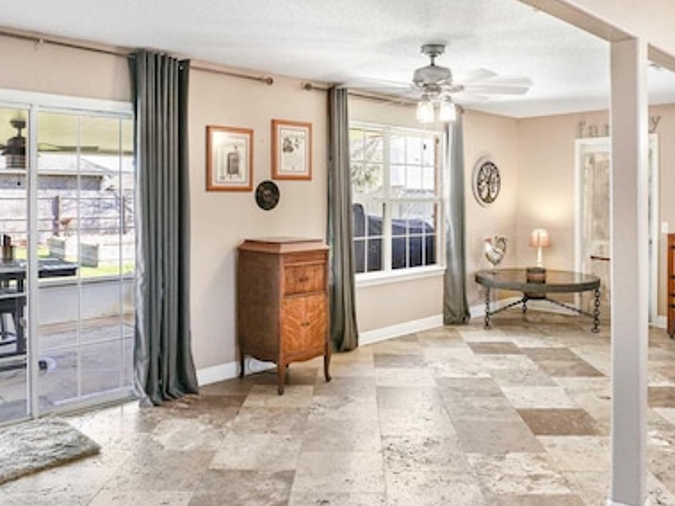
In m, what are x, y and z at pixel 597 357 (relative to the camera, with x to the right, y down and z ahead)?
(2.30, 0.91, 5.19)

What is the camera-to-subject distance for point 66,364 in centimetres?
415

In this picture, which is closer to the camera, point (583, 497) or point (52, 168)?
point (583, 497)

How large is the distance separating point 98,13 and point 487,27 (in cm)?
223

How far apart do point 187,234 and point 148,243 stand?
0.31 m

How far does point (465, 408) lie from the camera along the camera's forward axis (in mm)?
4004

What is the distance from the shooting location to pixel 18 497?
2879 mm

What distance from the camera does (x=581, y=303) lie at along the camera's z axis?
6946mm

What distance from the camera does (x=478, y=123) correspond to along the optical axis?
22.3 feet

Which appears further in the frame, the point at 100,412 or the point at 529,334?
the point at 529,334

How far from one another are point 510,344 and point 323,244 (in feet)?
7.50

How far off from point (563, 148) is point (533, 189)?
2.07 ft

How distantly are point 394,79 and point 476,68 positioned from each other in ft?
2.47

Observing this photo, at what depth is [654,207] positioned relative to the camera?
6.31 metres

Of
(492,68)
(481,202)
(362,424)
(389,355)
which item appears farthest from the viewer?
(481,202)

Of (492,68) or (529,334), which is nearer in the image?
(492,68)

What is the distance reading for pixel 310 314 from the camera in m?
4.49

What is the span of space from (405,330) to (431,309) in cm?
48

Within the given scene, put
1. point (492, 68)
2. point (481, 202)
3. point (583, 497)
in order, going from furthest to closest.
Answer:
point (481, 202), point (492, 68), point (583, 497)

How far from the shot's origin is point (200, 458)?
3.29m

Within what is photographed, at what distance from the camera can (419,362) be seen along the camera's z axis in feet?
16.7

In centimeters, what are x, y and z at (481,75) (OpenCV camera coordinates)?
(102, -126, 402)

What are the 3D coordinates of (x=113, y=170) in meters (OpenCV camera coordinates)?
(-1.57, -0.59, 4.07)
